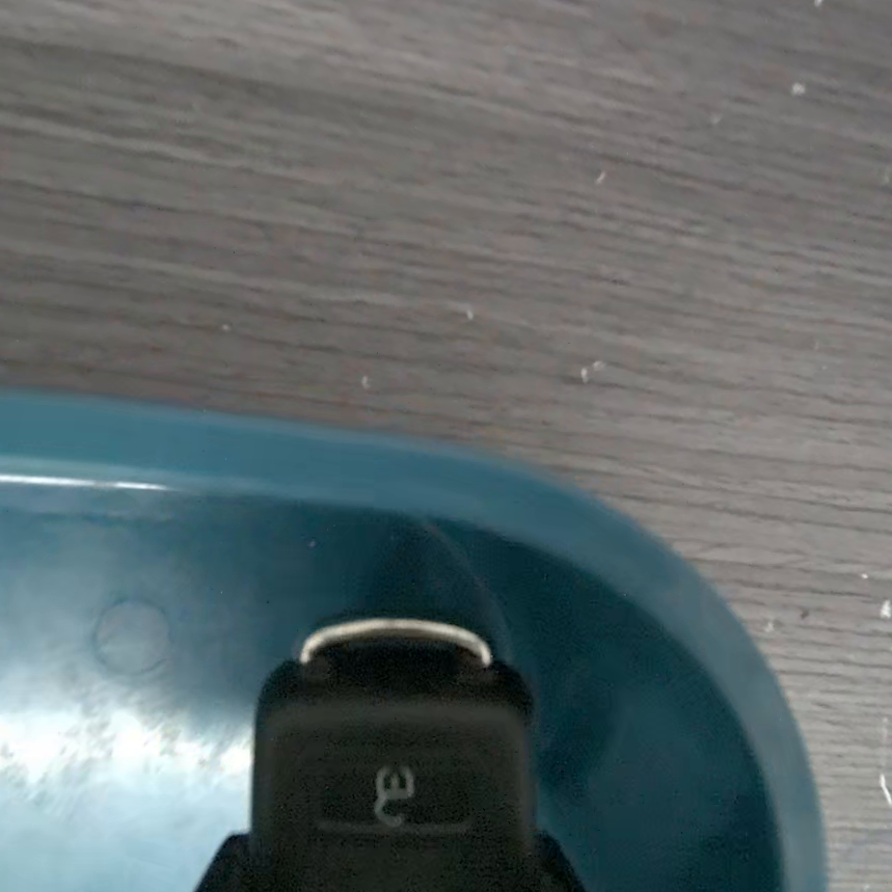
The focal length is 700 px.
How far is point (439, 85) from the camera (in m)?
0.111
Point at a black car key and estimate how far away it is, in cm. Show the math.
Location: (395, 796)
Edges: (250, 856), (536, 856)
Size in pixels = 536 - 250 = 286 px
Real size ≈ 3.0 cm
Distance from the camera = focal length * real size / size in pixels = 700 * 3.0 / 286 = 7.3 cm
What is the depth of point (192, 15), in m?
0.105
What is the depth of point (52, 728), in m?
0.113
